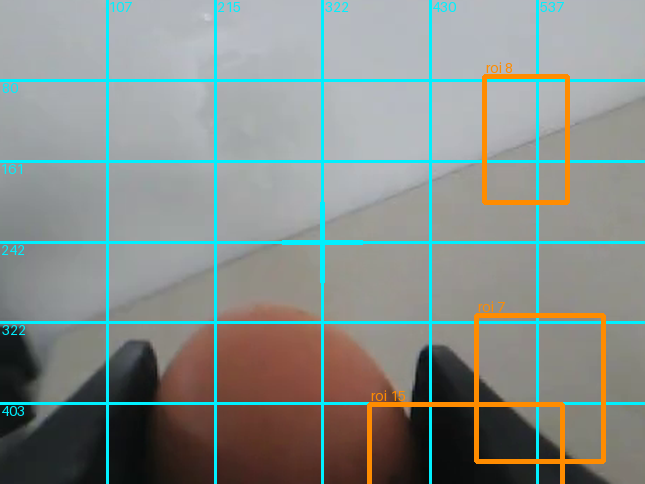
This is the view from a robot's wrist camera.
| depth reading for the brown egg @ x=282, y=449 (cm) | 9.2 |
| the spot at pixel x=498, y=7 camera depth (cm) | 63.2 |
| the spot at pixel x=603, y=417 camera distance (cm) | 38.0 |
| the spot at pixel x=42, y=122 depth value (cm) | 58.0 |
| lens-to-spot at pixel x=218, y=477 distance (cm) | 9.2 |
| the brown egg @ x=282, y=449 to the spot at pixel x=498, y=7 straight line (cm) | 61.4 |
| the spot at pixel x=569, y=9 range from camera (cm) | 65.0 |
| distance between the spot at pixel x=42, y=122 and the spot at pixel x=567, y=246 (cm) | 43.8 |
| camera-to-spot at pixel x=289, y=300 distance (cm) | 59.0 |
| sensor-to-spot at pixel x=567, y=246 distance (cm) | 53.0 |
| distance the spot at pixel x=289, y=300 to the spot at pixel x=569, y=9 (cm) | 37.7 |
